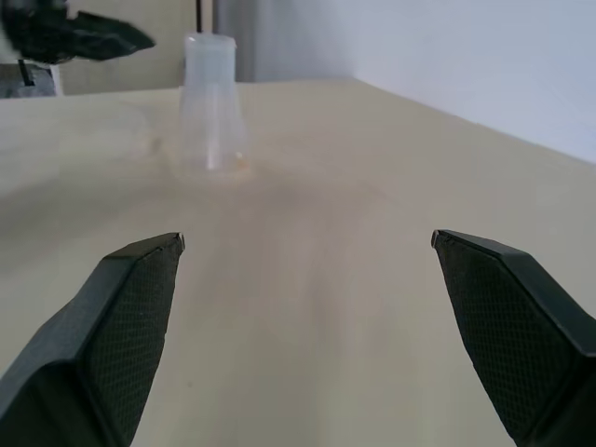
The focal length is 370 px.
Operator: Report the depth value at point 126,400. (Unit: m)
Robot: about 0.066 meters
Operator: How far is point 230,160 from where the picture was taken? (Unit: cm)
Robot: about 39.2 centimeters
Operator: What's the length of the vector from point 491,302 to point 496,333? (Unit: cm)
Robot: about 0.6 centimeters
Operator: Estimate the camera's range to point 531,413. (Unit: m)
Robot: about 0.063 meters
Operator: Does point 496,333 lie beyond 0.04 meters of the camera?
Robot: yes
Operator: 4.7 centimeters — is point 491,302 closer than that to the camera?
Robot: no
